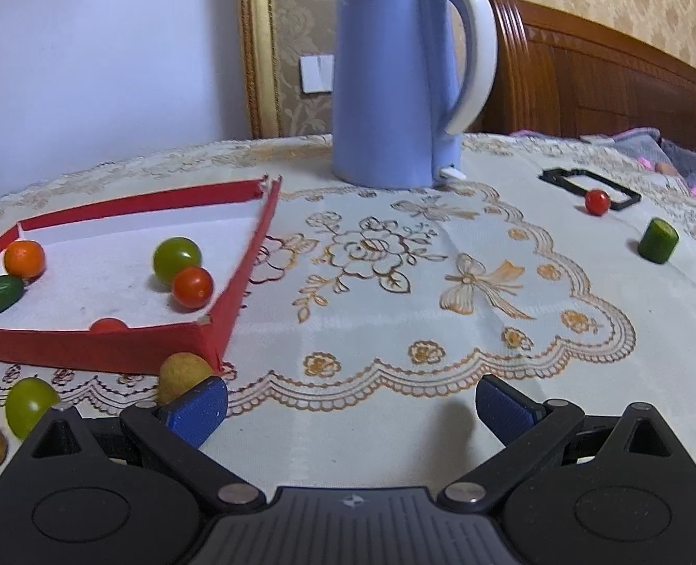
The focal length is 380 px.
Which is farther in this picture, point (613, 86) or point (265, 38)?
point (613, 86)

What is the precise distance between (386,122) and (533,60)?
0.788 meters

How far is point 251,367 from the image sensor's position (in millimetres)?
185

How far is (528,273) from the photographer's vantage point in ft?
0.796

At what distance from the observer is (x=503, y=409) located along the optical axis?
10.6cm

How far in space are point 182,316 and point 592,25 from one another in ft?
4.435

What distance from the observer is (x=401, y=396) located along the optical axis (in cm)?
16.6

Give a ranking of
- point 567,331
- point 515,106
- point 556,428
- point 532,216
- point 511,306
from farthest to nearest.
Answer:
point 515,106
point 532,216
point 511,306
point 567,331
point 556,428

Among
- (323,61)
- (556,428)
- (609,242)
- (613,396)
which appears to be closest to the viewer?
(556,428)

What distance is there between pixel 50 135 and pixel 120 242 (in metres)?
0.819

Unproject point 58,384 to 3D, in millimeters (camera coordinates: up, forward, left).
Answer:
(-58, 172, 167)

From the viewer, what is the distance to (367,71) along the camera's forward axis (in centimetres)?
33.2

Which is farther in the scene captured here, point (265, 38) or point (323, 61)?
point (323, 61)

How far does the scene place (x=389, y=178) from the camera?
14.87 inches

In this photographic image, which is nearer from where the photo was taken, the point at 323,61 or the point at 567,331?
the point at 567,331

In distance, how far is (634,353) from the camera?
0.562 feet

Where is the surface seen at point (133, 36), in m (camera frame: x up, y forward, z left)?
(0.605, 0.702, 0.528)

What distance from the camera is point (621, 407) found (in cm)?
14.4

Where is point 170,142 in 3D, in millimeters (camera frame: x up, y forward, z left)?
(356, 869, 451)

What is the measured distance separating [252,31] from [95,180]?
1.525 ft

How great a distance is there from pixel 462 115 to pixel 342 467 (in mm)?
311

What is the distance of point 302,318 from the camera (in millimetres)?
216

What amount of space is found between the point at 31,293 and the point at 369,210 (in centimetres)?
31.0
